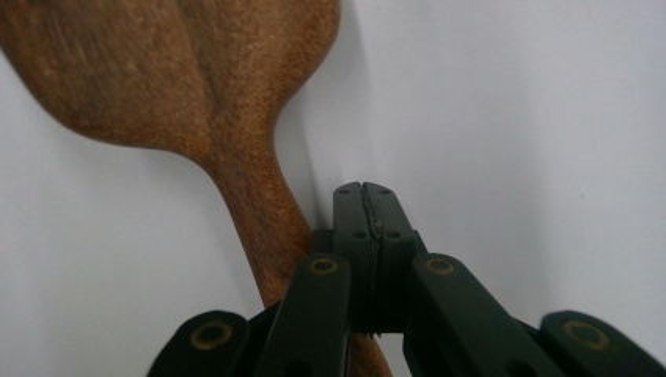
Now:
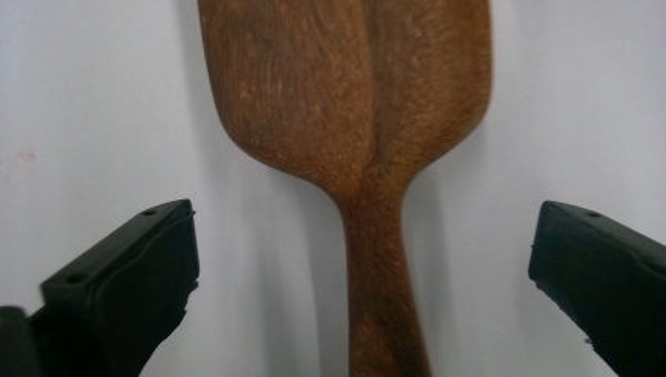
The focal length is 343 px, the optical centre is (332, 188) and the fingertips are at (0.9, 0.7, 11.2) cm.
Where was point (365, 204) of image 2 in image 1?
[225, 159]
